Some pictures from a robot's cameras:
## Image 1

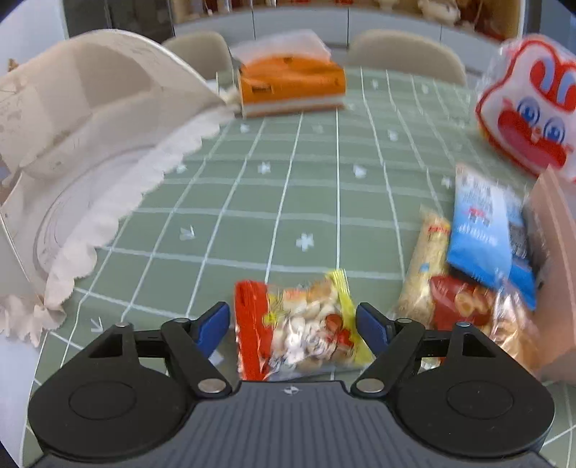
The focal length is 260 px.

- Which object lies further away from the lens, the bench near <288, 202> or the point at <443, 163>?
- the point at <443, 163>
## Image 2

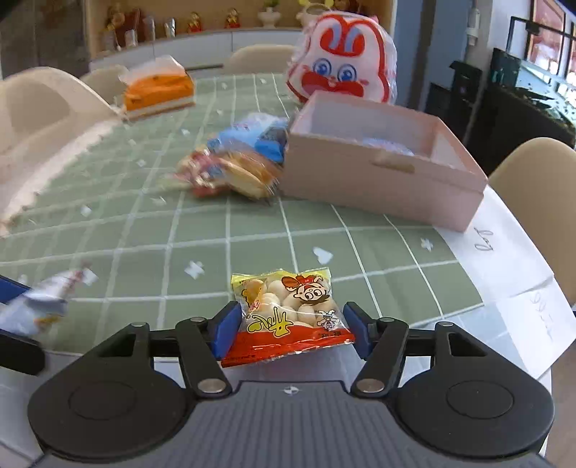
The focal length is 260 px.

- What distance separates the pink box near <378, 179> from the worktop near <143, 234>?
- 8.6 in
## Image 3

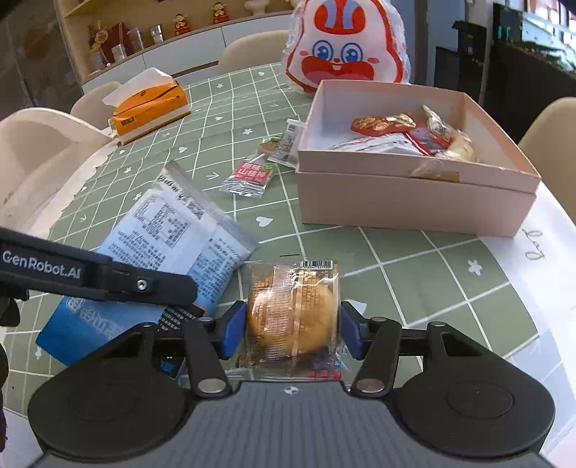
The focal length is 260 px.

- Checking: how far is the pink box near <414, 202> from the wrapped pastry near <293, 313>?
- 4.9 in
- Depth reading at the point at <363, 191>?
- 7.3 in
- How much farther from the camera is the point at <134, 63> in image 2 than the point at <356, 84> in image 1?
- 22.8 in
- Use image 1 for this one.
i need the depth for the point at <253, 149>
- 11.8 in
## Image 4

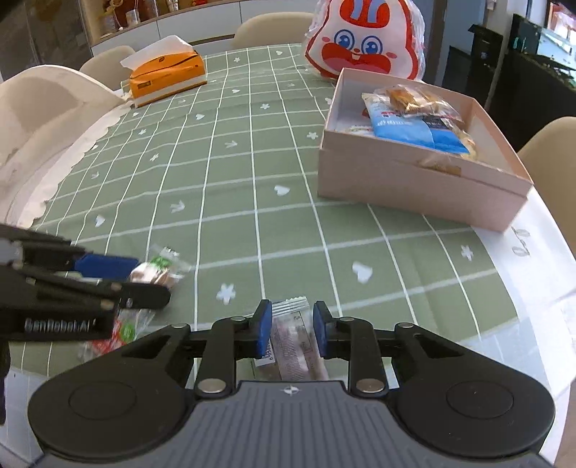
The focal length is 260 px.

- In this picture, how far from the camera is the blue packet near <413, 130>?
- 8.5 in
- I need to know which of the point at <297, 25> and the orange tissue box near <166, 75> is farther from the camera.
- the point at <297, 25>
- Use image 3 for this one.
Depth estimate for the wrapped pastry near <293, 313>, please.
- 4.9 in
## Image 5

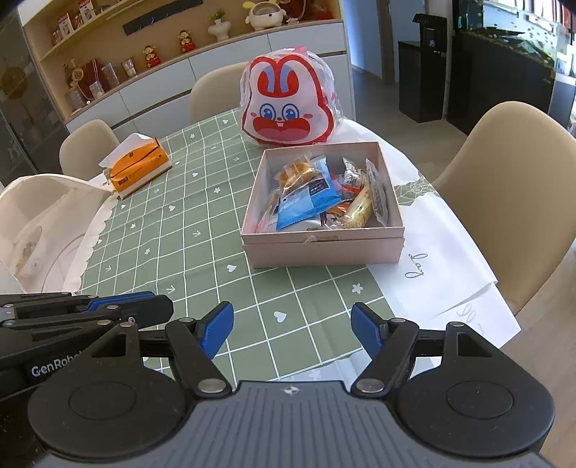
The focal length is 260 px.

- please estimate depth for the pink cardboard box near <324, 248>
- 12.8 in
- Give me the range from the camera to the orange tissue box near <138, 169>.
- 21.8 in
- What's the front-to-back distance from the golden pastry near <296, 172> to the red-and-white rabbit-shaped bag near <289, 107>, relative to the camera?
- 3.8 in
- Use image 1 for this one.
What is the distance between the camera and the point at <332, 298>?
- 6.3 in
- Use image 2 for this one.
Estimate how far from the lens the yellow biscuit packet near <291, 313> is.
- 5.1 in
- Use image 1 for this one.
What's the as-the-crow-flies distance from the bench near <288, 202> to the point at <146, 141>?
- 11.0 in
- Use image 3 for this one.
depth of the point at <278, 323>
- 4.7 in
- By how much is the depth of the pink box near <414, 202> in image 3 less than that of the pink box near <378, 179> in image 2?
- 2.0 in
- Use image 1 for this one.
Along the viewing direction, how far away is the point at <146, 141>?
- 13.9 in
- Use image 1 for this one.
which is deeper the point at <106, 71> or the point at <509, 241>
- the point at <106, 71>
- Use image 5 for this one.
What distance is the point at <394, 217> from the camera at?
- 12.6 in
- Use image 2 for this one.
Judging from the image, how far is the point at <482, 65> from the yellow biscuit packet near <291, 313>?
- 98.1 in
